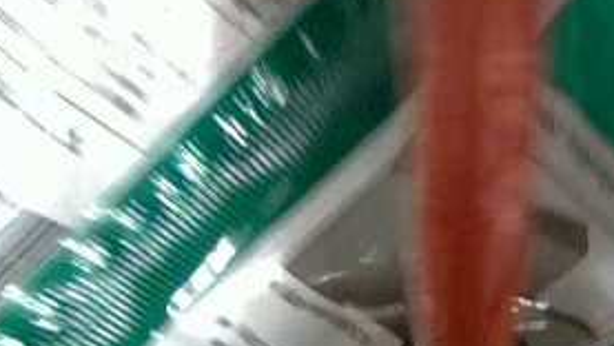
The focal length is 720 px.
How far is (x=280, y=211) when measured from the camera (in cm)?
10.8

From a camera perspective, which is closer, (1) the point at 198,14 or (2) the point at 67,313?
(1) the point at 198,14

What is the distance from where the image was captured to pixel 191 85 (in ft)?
0.328

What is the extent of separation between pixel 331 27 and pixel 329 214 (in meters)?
0.028

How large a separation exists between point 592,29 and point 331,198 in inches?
1.76

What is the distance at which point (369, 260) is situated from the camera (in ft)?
0.365

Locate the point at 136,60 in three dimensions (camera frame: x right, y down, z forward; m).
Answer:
(-0.021, -0.015, 0.099)

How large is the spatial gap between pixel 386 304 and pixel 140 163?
0.043 meters

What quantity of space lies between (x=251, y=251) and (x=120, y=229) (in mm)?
18

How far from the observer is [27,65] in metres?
0.100

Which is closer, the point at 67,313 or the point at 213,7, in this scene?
the point at 213,7

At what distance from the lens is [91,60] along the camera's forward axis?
0.099m

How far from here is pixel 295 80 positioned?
0.099 m

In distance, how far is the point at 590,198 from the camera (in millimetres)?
107

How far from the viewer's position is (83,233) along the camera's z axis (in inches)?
4.34

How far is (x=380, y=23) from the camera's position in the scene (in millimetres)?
95

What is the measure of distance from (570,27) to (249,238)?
0.181 ft

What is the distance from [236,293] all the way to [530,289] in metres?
0.046

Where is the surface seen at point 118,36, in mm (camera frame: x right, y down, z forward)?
(-23, -18, 98)

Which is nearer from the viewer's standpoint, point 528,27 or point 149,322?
point 528,27

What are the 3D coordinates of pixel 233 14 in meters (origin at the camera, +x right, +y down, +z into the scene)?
(-0.009, -0.021, 0.095)
